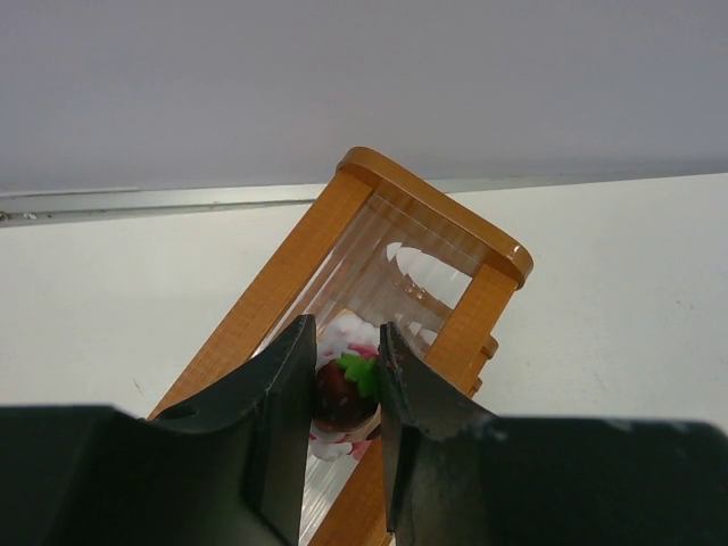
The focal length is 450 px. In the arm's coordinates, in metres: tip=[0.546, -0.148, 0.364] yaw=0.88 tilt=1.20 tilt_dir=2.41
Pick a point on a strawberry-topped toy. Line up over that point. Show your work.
Strawberry-topped toy: at (341, 393)
Going straight down, the gripper lands at: (346, 329)
Gap right in the picture ≈ -0.001 m
Gap up in the picture ≈ -0.022 m
Picture right, in the arm's axes = (cos(yaw), sin(yaw)) = (cos(0.88), sin(0.88)) = (0.637, 0.771)
Picture up, in the arm's axes = (-sin(yaw), cos(yaw)) = (-0.771, 0.637)
Move = gap right · picture right + gap up · picture up = -0.001 · (0.637, 0.771) + (-0.022) · (-0.771, 0.637) = (0.016, -0.015) m
Target = tip + move = (0.546, -0.148) + (0.016, -0.015) = (0.562, -0.163) m
Length of the move = √(0.016² + (-0.015)²) = 0.022 m
Lined up already (within 0.02 m)? 0.022 ≥ 0.02, so no
